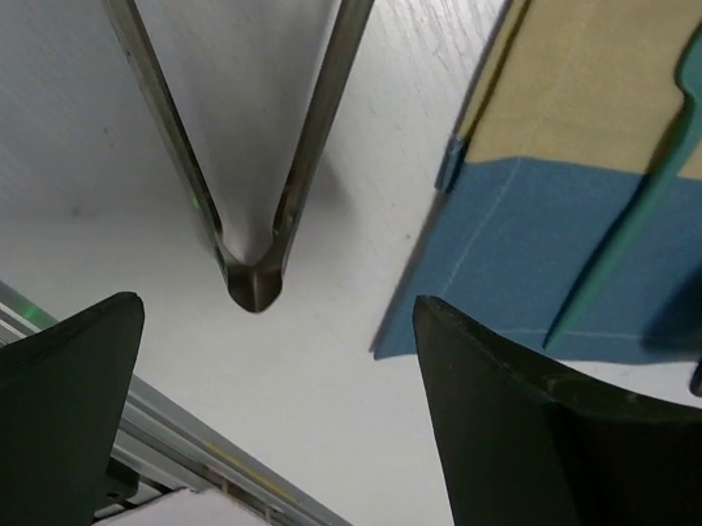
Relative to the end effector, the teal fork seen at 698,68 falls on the right.
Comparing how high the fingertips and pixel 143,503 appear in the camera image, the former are higher.
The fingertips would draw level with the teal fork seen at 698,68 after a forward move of 0.06 m.
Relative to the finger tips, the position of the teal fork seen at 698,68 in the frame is higher.
